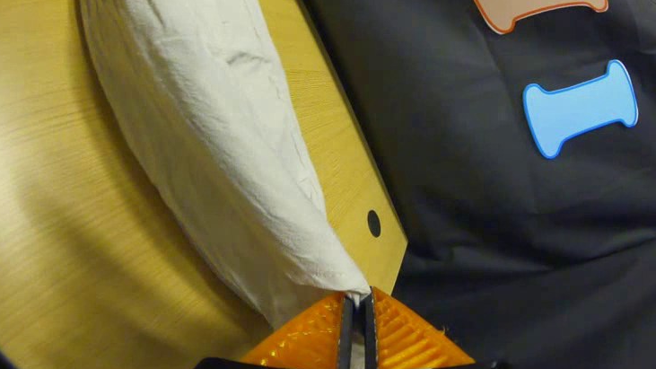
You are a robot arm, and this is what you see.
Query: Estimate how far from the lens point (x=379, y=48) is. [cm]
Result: 47.4cm
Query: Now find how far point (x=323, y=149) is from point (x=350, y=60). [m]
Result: 0.233m
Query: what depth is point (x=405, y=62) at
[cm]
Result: 46.6cm
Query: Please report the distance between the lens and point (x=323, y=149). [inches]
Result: 17.7in
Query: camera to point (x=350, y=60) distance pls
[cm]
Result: 52.2cm
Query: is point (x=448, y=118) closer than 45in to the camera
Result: yes
